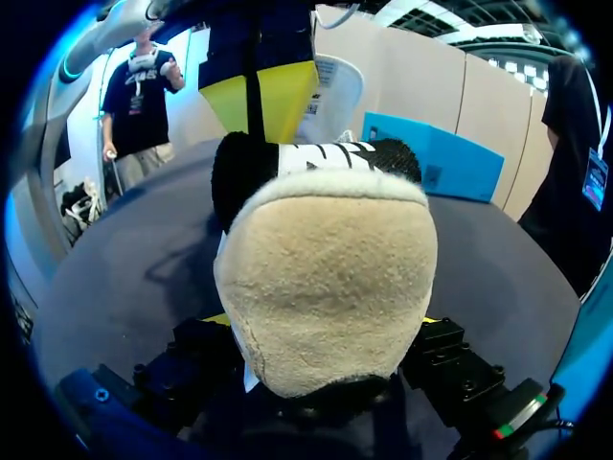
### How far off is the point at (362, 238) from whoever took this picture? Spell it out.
five centimetres

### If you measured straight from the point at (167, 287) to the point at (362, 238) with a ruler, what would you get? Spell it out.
eighteen centimetres

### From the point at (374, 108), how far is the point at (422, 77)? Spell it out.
sixty centimetres

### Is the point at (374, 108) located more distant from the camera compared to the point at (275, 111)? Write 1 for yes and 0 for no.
1

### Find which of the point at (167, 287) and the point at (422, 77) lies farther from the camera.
the point at (422, 77)

